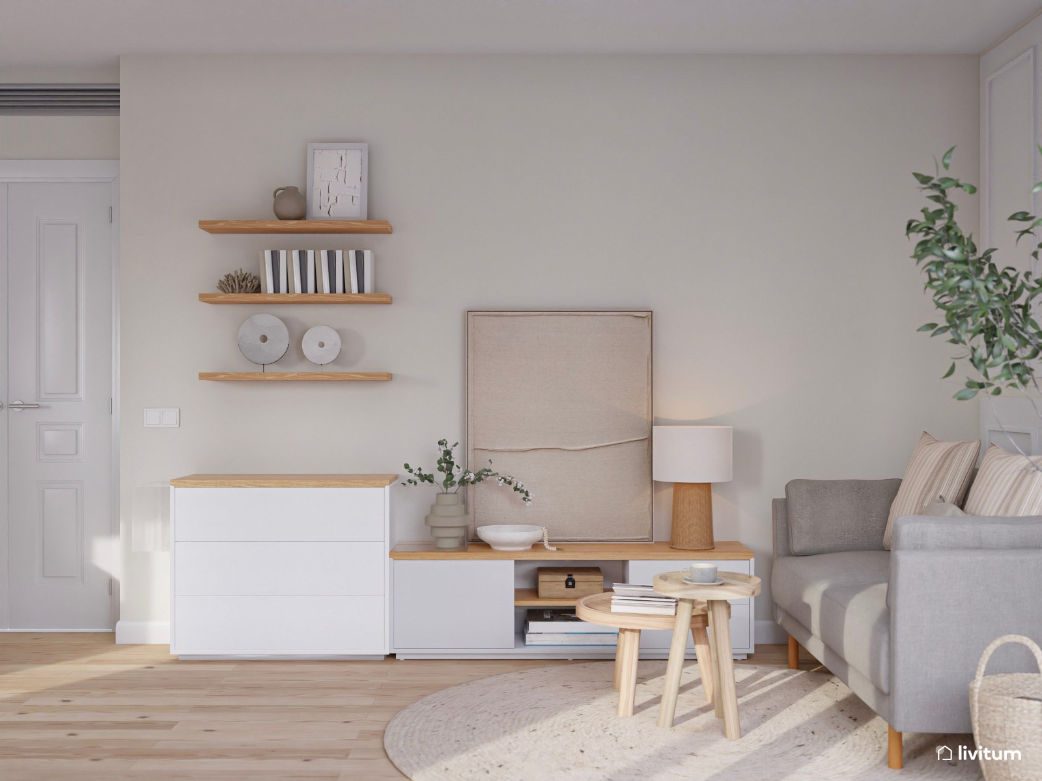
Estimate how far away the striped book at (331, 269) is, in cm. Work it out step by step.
Edges: (329, 249), (331, 293)
Real span ≈ 20.0 cm
Span in pixels = √((331 − 329)² + (293 − 249)²) = 44 px
Focal length ≈ 870 px
Depth = focal length × real span ÷ span in pixels = 870 × 20.0 ÷ 44 = 395.5 cm
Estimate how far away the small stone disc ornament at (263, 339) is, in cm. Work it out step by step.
Edges: (236, 339), (289, 339)
Real span ≈ 24.1 cm
Span in pixels = 289 − 236 = 53 px
Depth = focal length × real span ÷ span in pixels = 870 × 24.1 ÷ 53 = 395.6 cm
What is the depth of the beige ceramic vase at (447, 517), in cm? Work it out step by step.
Edges: (447, 492), (447, 549)
Real span ≈ 25.0 cm
Span in pixels = 549 − 492 = 57 px
Depth = focal length × real span ÷ span in pixels = 870 × 25.0 ÷ 57 = 381.6 cm
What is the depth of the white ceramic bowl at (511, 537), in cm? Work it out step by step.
Edges: (477, 533), (545, 533)
Real span ≈ 30.0 cm
Span in pixels = 545 − 477 = 68 px
Depth = focal length × real span ÷ span in pixels = 870 × 30.0 ÷ 68 = 383.8 cm
